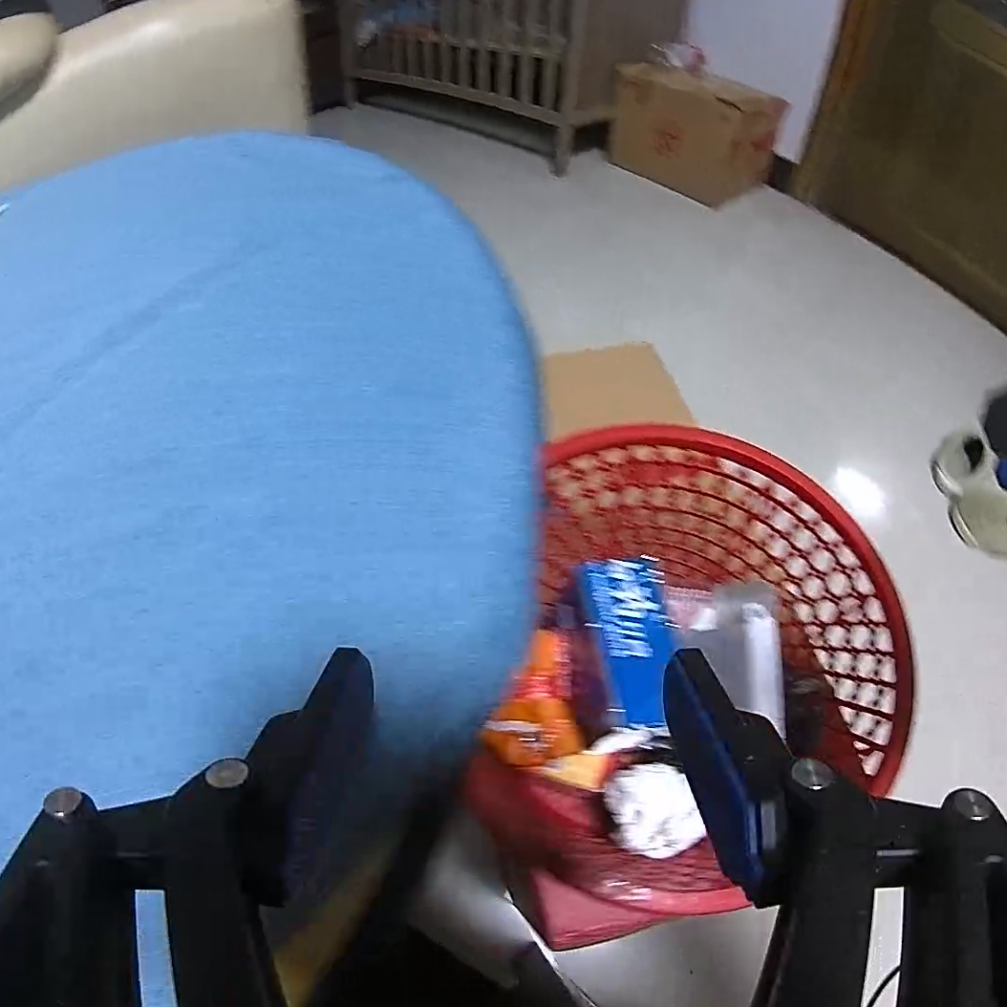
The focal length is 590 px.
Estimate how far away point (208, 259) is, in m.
0.314
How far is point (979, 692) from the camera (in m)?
0.776
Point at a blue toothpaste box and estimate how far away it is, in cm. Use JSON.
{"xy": [623, 645], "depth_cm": 26.4}
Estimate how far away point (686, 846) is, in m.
0.249
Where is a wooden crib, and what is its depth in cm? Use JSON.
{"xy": [523, 24], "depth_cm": 135.7}
